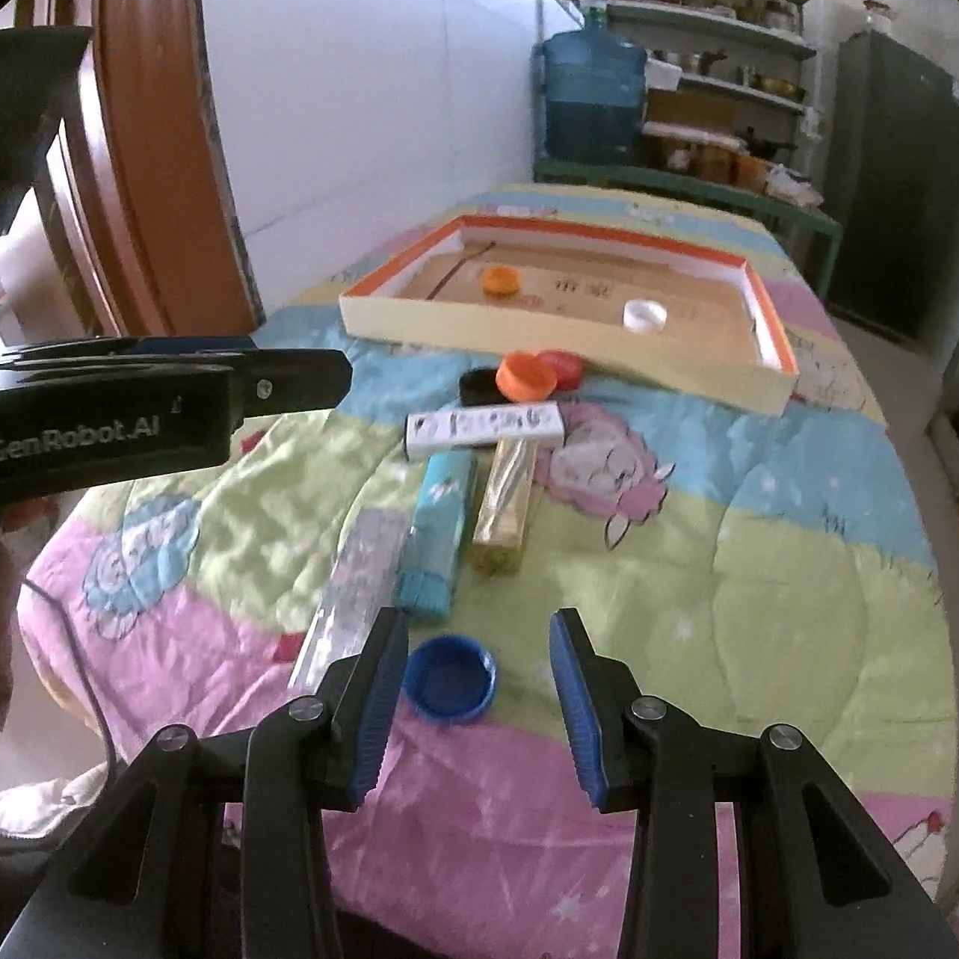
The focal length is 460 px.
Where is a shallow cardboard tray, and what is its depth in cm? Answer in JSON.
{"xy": [729, 367], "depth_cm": 22.6}
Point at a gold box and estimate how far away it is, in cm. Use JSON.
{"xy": [508, 505], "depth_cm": 17.9}
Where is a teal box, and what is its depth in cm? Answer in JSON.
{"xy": [439, 528], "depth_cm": 18.2}
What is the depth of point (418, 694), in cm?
14.5
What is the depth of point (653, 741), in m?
0.07
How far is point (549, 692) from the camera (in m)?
0.15
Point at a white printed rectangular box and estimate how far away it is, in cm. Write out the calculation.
Pixel: (483, 430)
Endpoints: (404, 438), (564, 418)
Span in pixels = sqrt((564 - 404)^2 + (438 - 418)^2) = 161 px
True span: about 7.9 cm
Depth = focal length * true span / span in pixels = 460 * 7.9 / 161 = 22.6 cm
